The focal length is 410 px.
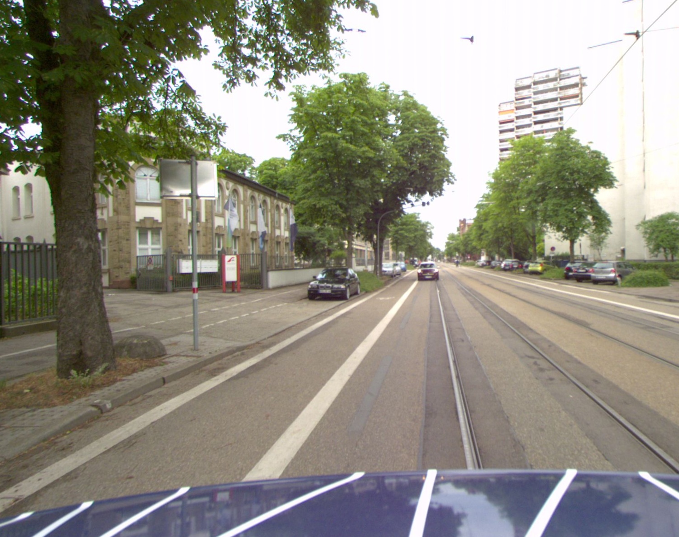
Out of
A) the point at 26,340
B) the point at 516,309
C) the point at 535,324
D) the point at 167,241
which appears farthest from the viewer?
the point at 167,241

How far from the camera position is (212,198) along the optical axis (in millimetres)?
8213

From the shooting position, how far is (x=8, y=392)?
256 inches

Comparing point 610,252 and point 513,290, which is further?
point 610,252

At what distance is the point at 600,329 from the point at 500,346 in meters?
3.25

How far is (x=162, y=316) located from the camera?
46.4 feet

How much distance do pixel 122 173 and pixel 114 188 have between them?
0.23 meters

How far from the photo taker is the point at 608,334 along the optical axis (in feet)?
26.3

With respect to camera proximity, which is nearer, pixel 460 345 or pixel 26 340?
pixel 460 345

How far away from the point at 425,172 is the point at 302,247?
20.2 meters

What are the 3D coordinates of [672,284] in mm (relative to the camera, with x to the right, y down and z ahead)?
(20353, 1016, 21464)

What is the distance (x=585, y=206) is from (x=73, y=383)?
37.8m

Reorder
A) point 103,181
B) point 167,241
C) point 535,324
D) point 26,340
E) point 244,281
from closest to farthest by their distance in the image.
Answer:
1. point 103,181
2. point 535,324
3. point 26,340
4. point 244,281
5. point 167,241

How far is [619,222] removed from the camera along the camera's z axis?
39873 millimetres

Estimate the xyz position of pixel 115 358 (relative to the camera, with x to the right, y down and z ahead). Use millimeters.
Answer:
(-3231, 1353, 7203)

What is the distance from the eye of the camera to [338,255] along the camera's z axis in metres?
42.6

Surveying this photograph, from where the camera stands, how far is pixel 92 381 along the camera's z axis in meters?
6.11

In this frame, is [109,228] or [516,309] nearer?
[516,309]

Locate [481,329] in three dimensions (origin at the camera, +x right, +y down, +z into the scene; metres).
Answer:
(3.45, 1.49, 9.44)

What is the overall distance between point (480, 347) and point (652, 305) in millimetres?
10641

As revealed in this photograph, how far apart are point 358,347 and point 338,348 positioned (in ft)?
1.39

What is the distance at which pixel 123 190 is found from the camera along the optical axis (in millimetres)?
6929

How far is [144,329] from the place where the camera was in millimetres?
11853
